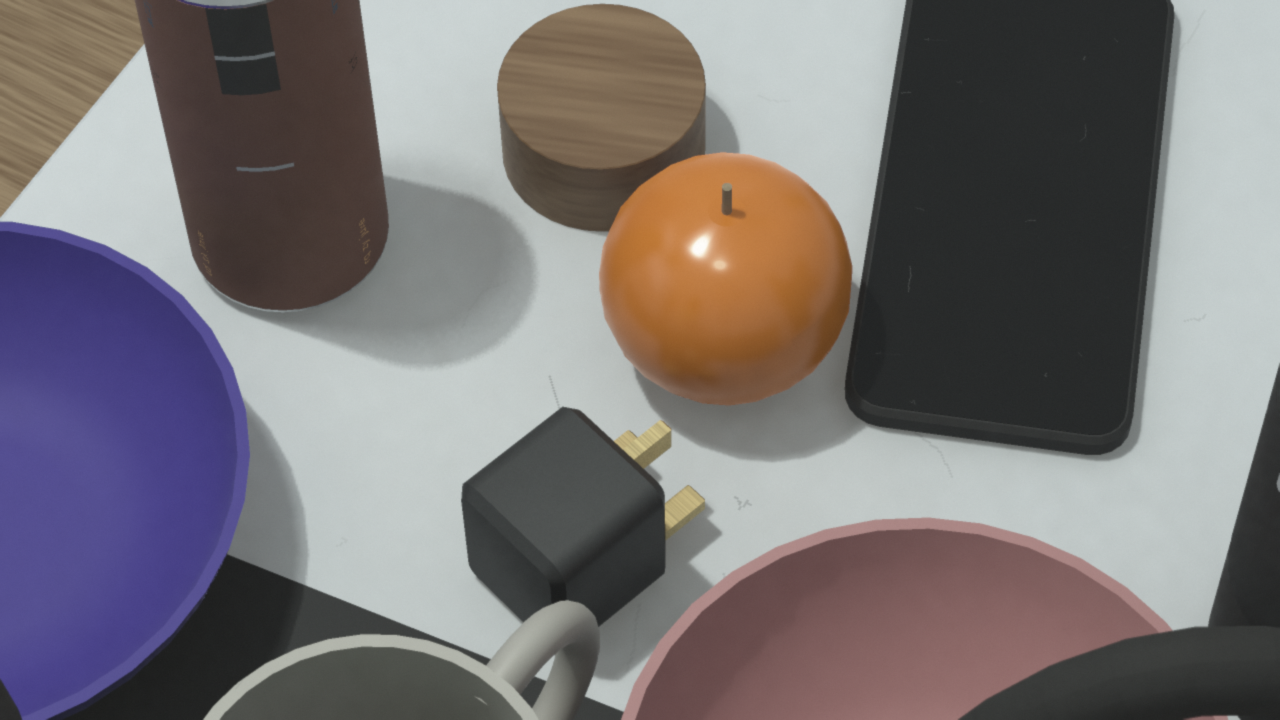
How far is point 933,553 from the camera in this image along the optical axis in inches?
30.10

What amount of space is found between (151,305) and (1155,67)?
0.28 meters

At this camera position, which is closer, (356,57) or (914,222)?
(356,57)

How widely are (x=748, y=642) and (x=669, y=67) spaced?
176mm

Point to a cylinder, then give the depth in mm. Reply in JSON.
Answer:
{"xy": [597, 110], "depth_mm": 857}

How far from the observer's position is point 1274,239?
86.7 centimetres

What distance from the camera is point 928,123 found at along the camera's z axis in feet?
2.88

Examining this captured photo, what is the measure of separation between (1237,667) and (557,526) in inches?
17.42

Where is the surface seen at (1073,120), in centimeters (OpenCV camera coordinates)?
(11.7, -6.4, 87.9)

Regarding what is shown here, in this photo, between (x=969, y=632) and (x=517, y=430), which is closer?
(x=969, y=632)

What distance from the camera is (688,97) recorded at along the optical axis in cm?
85.9

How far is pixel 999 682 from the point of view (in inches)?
30.57

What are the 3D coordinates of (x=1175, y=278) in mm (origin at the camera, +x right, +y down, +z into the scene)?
(141, -21, 860)

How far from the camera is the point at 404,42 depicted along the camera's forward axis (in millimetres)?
907

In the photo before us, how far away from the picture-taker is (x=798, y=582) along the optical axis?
763mm

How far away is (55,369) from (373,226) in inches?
3.52

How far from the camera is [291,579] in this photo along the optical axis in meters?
0.81
